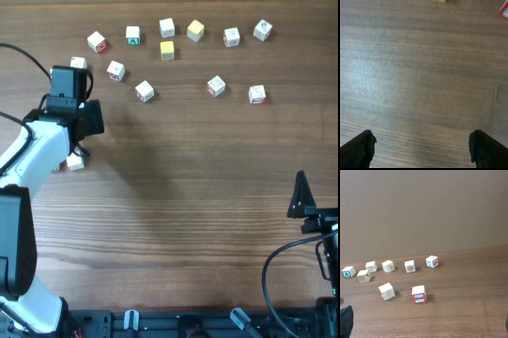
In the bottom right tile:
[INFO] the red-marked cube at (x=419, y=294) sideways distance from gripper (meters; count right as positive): -0.026
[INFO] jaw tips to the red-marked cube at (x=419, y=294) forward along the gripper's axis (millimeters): 233
